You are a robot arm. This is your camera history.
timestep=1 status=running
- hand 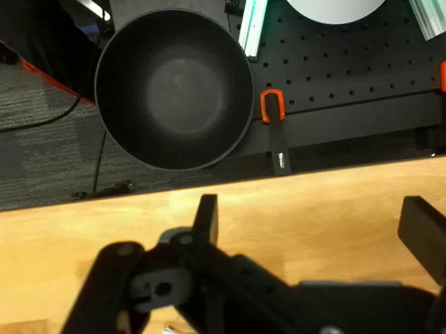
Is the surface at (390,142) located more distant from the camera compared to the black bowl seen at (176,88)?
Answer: Yes.
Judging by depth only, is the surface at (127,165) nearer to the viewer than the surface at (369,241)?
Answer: No.
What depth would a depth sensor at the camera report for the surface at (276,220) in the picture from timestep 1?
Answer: 43 centimeters.
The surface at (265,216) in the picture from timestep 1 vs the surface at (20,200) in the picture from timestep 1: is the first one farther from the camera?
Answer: No.
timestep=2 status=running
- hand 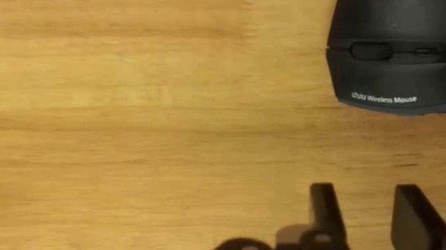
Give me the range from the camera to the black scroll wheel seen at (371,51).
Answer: 22 centimeters.
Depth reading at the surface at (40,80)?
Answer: 27 centimeters.
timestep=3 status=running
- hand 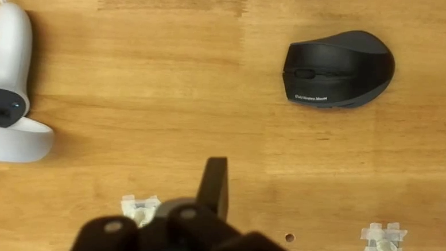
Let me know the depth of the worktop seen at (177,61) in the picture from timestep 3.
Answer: 40 centimeters.
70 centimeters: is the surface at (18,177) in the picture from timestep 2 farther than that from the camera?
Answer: No.
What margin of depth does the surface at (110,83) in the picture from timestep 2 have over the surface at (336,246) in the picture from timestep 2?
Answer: 15 centimeters.
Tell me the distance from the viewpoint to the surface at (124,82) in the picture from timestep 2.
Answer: 27 centimeters.
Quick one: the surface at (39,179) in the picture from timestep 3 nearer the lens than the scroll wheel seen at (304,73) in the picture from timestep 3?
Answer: No.
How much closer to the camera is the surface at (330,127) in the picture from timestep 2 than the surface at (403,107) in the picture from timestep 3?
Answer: 14 centimeters.
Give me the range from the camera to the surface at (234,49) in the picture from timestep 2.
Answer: 25 centimeters.
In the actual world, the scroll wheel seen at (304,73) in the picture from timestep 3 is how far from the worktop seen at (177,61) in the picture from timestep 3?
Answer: 12 centimeters.
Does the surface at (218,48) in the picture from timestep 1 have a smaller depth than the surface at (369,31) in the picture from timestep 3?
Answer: No.
